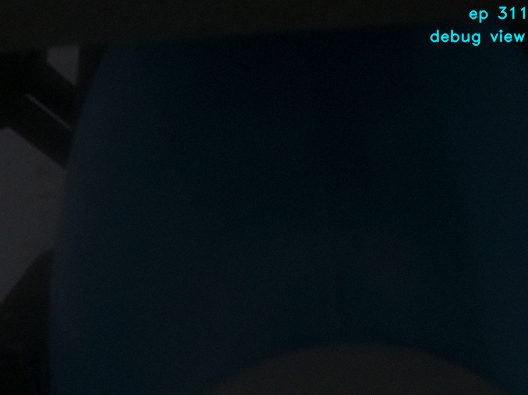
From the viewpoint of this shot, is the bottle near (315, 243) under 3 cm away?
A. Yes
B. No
B
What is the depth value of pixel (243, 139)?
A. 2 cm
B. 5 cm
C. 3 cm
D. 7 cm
D
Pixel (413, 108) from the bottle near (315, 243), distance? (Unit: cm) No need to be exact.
2 cm.
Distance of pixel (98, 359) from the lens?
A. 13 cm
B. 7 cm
B
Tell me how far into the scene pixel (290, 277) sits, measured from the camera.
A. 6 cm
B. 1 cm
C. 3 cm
A
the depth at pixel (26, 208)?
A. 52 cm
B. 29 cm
B
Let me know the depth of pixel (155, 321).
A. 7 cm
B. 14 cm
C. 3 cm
A
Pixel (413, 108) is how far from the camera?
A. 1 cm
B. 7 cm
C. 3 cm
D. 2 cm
B
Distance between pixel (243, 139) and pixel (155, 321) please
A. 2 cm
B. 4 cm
A
